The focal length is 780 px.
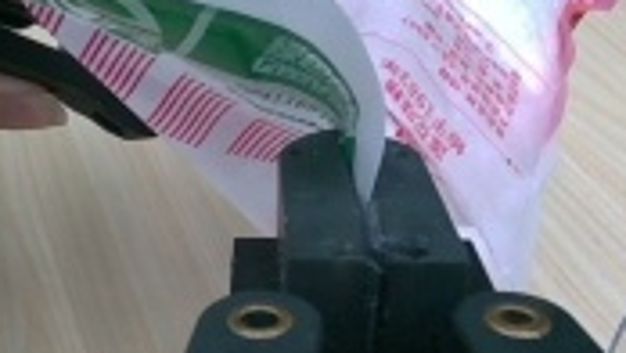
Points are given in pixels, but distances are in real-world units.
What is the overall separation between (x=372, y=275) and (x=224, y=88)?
0.044m

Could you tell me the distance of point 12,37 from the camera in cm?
18.3

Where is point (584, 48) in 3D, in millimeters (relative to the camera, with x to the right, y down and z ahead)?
(149, -71, 435)

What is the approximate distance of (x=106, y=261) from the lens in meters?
0.309

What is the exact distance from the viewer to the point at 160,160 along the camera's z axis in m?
0.347

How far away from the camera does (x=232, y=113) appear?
0.392 ft

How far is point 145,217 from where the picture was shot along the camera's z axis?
32.5 centimetres

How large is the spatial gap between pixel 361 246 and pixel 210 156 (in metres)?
0.054

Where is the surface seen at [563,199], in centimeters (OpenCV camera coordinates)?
(11.1, 1.0, 35.6)

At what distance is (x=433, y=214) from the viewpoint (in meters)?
0.092

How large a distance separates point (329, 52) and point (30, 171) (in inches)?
10.72

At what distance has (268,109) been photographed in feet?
0.384

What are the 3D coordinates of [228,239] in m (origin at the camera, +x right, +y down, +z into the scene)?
(-0.035, 0.026, 0.321)

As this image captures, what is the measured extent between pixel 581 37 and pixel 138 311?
29.1 cm

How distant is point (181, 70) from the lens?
11.1 cm

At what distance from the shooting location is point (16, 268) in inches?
11.88
